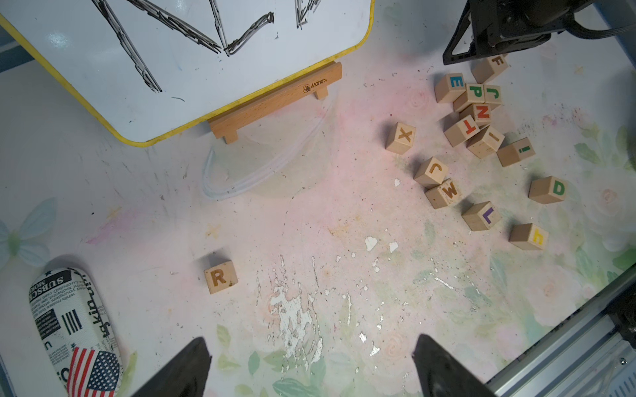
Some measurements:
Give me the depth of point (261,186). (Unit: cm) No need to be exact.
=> Roughly 33 centimetres from the viewpoint.
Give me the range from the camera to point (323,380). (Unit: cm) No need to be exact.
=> It's about 30 centimetres away.
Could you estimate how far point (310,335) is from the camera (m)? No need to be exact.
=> 0.31 metres, roughly.
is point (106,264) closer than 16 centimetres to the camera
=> No.
